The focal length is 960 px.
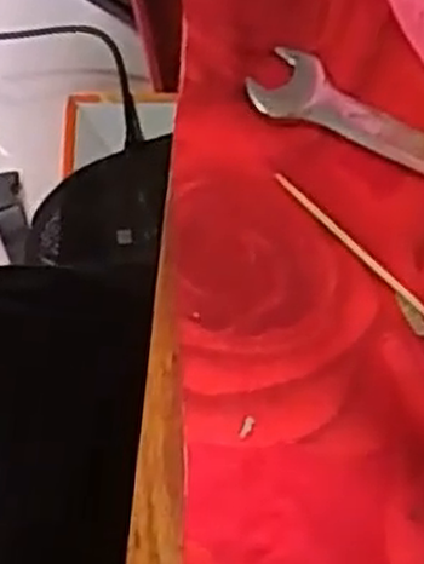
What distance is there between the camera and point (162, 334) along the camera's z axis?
26.3 centimetres

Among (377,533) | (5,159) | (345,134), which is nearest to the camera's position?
(377,533)

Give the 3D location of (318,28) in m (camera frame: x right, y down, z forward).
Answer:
(0.031, -0.074, 0.286)

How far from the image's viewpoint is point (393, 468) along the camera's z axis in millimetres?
248

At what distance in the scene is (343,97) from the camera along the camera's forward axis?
27.7cm

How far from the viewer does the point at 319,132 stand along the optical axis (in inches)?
11.01

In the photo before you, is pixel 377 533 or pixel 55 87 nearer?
pixel 377 533

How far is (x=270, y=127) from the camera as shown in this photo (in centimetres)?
28.1

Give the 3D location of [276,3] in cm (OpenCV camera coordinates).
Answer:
(1.9, -8.2, 28.8)

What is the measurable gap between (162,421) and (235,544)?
0.129 ft

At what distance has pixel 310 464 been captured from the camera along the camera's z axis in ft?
0.807

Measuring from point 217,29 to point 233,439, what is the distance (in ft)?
0.395

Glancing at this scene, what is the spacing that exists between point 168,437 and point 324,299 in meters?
0.055

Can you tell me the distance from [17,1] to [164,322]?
0.688 m

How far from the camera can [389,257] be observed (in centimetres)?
26.5

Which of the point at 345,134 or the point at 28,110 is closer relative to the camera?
the point at 345,134

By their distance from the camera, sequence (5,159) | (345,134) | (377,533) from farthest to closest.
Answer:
(5,159) → (345,134) → (377,533)

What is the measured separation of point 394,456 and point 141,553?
0.230 feet

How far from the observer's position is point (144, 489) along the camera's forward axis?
25.0cm

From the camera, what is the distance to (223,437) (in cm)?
24.7

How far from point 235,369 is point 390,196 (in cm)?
6.7

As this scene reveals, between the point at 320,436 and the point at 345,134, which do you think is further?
the point at 345,134

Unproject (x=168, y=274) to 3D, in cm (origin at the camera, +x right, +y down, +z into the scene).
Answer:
(-1.2, -0.2, 26.6)
